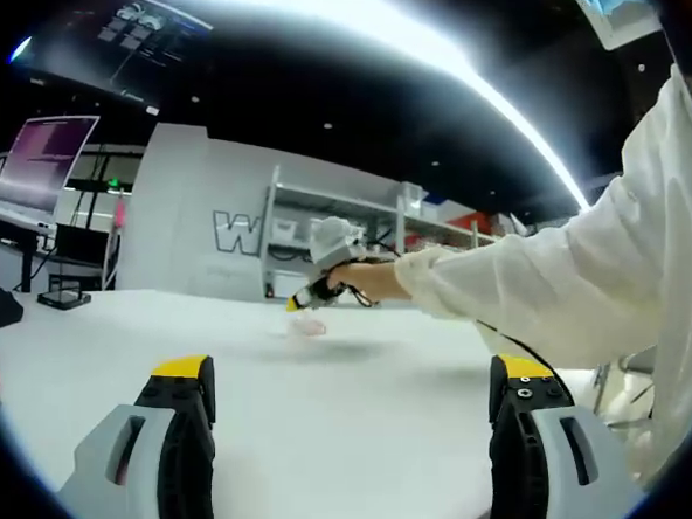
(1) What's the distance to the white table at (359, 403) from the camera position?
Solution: 20cm
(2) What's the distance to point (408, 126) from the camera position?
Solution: 267cm
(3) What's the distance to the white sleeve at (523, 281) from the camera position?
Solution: 22cm
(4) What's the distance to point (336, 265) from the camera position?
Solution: 39cm
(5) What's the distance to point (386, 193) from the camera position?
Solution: 348cm
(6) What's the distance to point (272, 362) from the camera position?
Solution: 29cm
